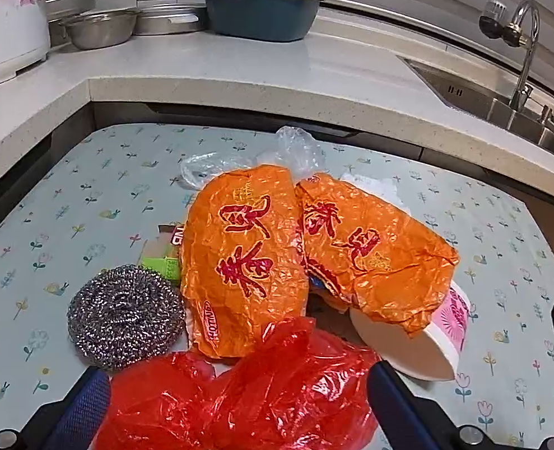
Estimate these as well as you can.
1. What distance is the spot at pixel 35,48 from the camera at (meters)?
0.465 m
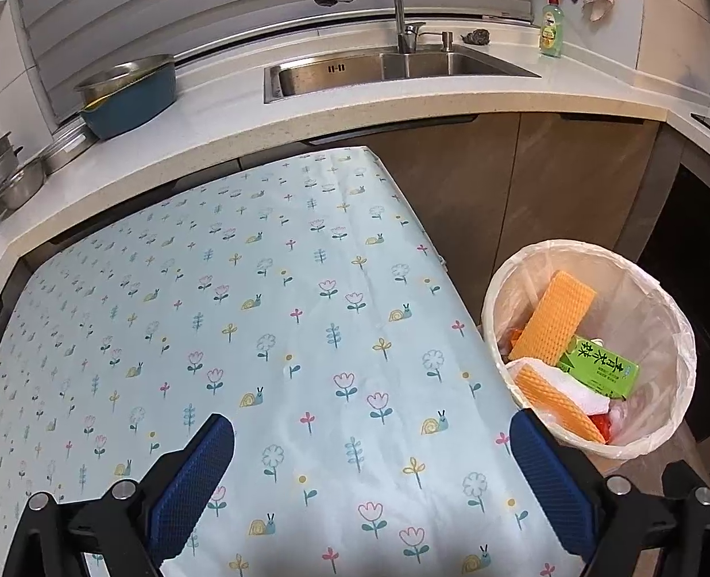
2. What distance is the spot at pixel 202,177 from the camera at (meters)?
0.512 m
